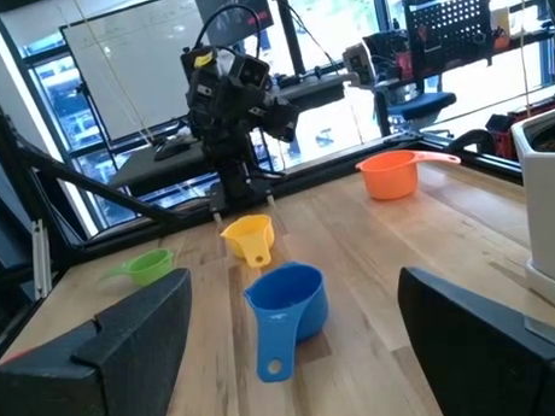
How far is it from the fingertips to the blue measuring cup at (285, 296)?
~309 millimetres
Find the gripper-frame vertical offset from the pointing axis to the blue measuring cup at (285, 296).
down 166 millimetres
